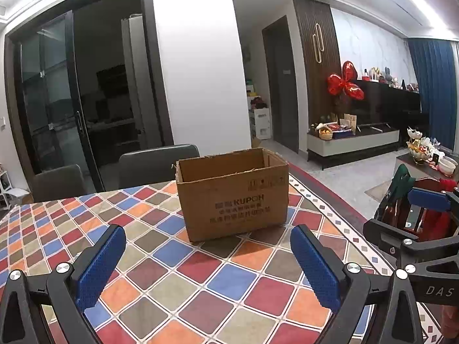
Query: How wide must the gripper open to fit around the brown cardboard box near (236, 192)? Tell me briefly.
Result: Probably around 225 mm.
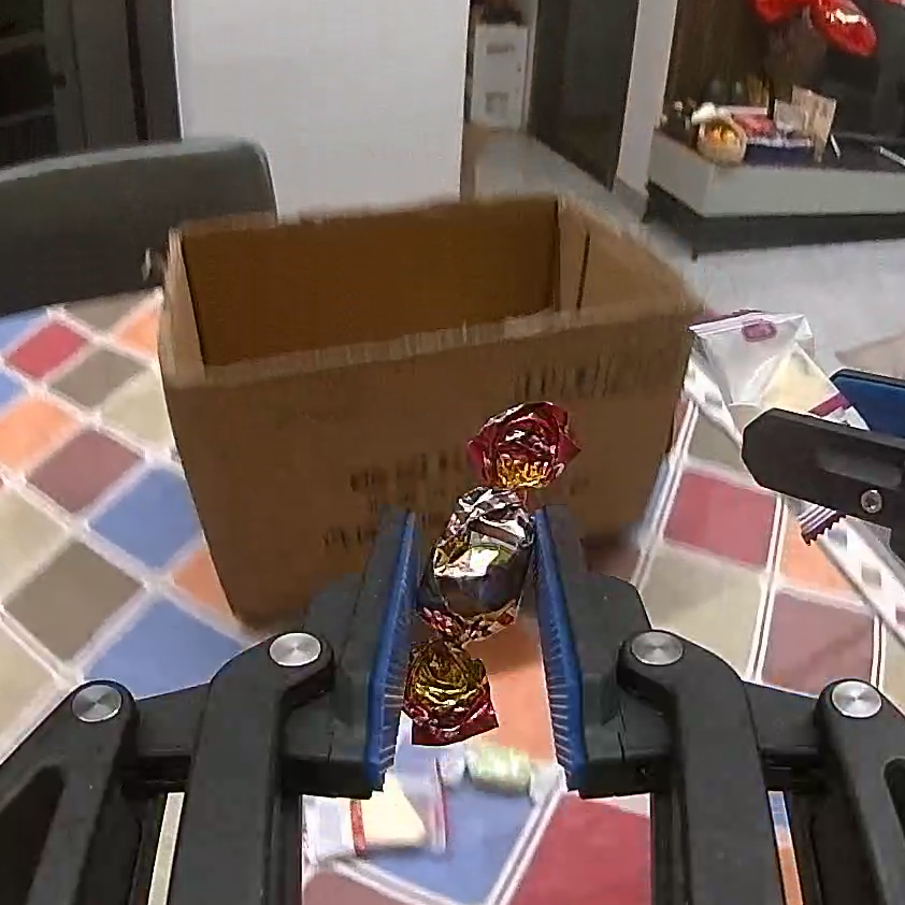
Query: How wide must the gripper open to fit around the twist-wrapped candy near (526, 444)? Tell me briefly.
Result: Probably around 20 mm.
